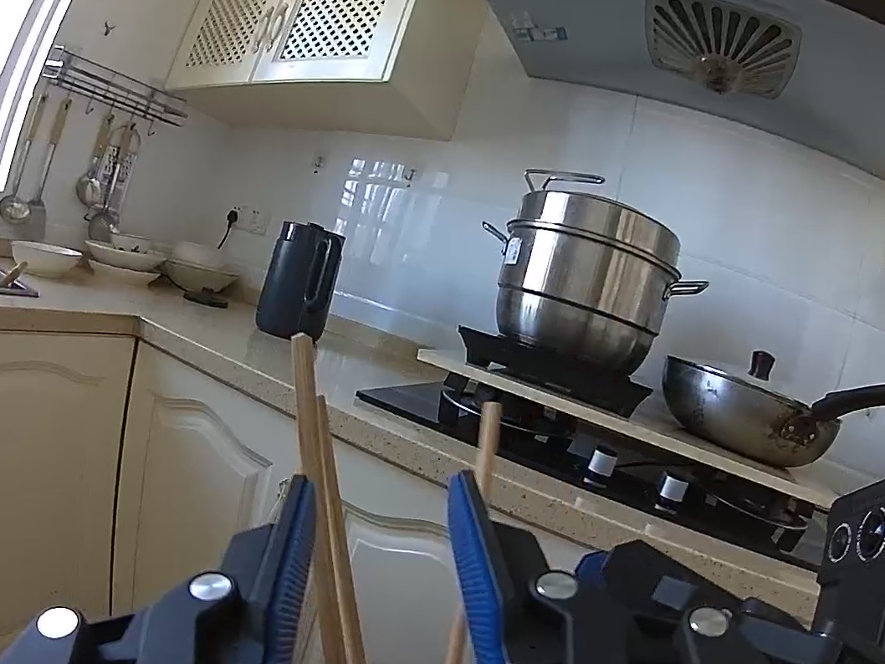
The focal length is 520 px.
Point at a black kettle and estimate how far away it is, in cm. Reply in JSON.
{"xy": [306, 257], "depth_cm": 98.6}
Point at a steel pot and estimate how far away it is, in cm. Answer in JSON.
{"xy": [590, 277], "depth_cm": 67.8}
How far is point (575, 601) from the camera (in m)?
0.072
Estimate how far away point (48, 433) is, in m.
0.717
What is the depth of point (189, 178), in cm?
144.6
